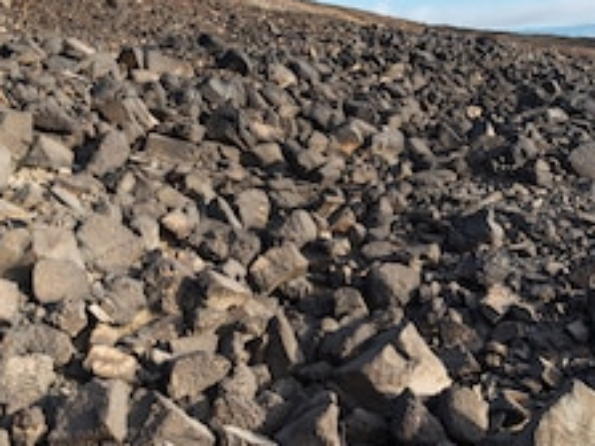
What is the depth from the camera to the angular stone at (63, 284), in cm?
446.5
